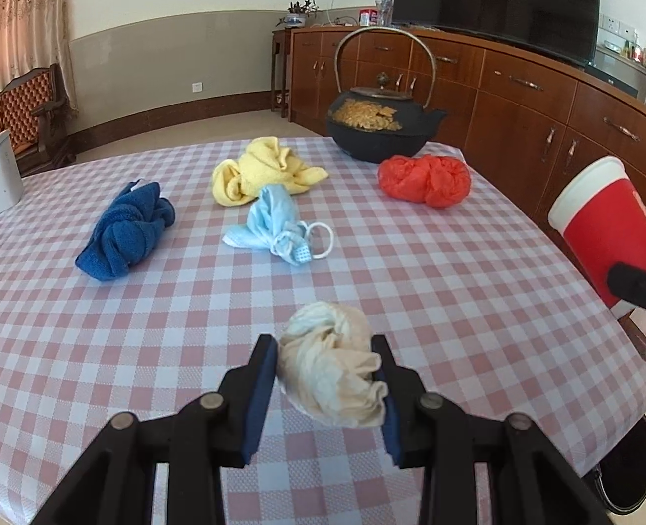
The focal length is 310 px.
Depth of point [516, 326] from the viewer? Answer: Point [516, 326] has a depth from the camera of 186 millimetres.
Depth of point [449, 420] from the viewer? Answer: Point [449, 420] has a depth from the camera of 64 millimetres.
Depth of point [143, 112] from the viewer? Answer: Point [143, 112] has a depth from the camera of 1939 millimetres.
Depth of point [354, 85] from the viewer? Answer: Point [354, 85] has a depth from the camera of 1477 millimetres.
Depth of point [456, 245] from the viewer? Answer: Point [456, 245] has a depth from the camera of 258 millimetres.
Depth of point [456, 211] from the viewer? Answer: Point [456, 211] has a depth from the camera of 308 millimetres.
